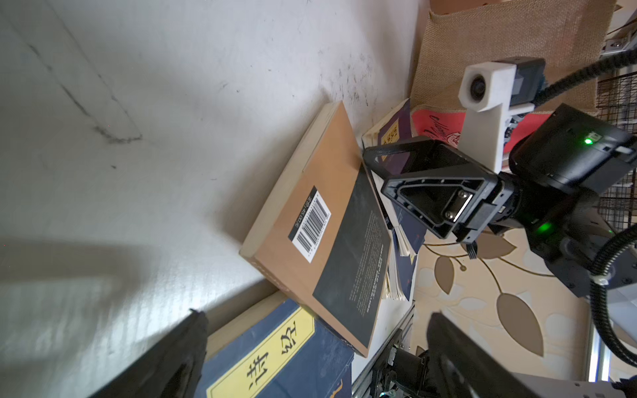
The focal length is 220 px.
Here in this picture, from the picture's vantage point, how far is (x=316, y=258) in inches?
6.34

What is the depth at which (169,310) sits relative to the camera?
0.11m

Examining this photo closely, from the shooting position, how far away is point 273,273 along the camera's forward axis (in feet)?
0.41

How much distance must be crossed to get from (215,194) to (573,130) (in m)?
0.31

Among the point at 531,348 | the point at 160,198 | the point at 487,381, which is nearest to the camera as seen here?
the point at 487,381

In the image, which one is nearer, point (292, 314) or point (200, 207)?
point (200, 207)

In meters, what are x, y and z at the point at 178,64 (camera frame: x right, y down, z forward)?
(-0.065, -0.058, 0.102)

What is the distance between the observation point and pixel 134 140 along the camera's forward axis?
0.303 feet

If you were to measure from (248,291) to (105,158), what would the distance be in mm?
104

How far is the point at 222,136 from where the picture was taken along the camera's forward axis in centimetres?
12.3

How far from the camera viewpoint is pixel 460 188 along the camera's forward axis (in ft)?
0.66

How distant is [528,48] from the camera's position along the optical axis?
337 millimetres

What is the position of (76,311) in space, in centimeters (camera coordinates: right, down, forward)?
(-9.2, 4.0, 8.4)

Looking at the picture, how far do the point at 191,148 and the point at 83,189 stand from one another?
42 mm

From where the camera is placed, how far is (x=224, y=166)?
12.6 cm

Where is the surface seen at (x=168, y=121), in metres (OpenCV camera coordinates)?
(-0.069, -0.033, 0.101)

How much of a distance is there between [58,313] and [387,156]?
10.00 inches

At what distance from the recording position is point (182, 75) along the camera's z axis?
10.4cm

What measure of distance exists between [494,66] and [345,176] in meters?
0.15

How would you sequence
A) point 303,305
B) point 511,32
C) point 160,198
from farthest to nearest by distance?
point 511,32, point 303,305, point 160,198

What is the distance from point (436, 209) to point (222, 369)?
0.682ft

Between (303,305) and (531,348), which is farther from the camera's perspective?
(531,348)
